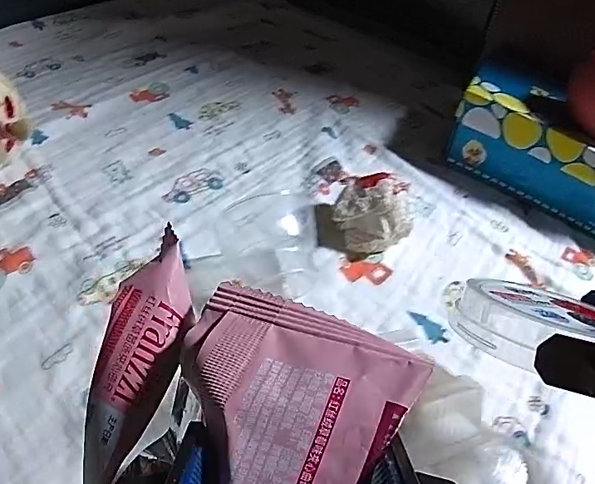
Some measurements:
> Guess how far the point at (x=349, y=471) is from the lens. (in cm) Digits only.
10.2
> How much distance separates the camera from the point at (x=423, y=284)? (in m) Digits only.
0.352
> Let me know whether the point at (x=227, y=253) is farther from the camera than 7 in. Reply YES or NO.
YES
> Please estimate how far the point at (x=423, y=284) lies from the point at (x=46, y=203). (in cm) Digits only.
28.0
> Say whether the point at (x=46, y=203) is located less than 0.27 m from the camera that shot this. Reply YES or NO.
NO
